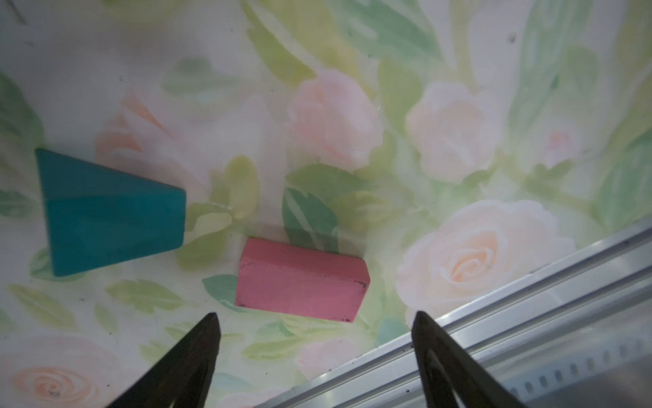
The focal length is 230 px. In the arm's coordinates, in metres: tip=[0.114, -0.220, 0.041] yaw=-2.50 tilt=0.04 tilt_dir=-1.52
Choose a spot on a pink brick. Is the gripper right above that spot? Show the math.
Pink brick: pixel (300, 279)
Going straight down, the gripper lands at: (318, 298)
Gap right in the image ≈ -0.008 m
Gap up in the image ≈ 0.011 m
Image right, in the arm's axes = (cos(yaw), sin(yaw)) = (cos(-2.50), sin(-2.50)) = (-0.801, -0.598)
Image up, in the arm's axes = (-sin(yaw), cos(yaw)) = (0.598, -0.801)
Move = gap right × image right + gap up × image up = -0.008 × (-0.801, -0.598) + 0.011 × (0.598, -0.801) = (0.013, -0.004) m
Target = tip + move = (0.114, -0.220) + (0.013, -0.004) = (0.127, -0.224) m
Length of the move = √(0.013² + (-0.004)²) = 0.014 m
Lined up (within 0.02 m)? 0.014 < 0.02, so yes
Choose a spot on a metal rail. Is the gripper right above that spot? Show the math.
Metal rail: pixel (529, 282)
Going straight down, the gripper lands at: (318, 298)
Gap right in the image ≈ 0.123 m
Gap up in the image ≈ -0.013 m (measured in the arm's xy plane; from this camera angle, the point appears above the landing spot)
Image right, in the arm's axes = (cos(yaw), sin(yaw)) = (cos(-2.50), sin(-2.50)) = (-0.801, -0.598)
Image up, in the arm's axes = (-sin(yaw), cos(yaw)) = (0.598, -0.801)
Move = gap right × image right + gap up × image up = 0.123 × (-0.801, -0.598) + (-0.013) × (0.598, -0.801) = (-0.106, -0.063) m
Target = tip + move = (0.114, -0.220) + (-0.106, -0.063) = (0.008, -0.283) m
Length of the move = √((-0.106)² + (-0.063)²) = 0.123 m
Lined up (within 0.02 m)? 0.123 ≥ 0.02, so no
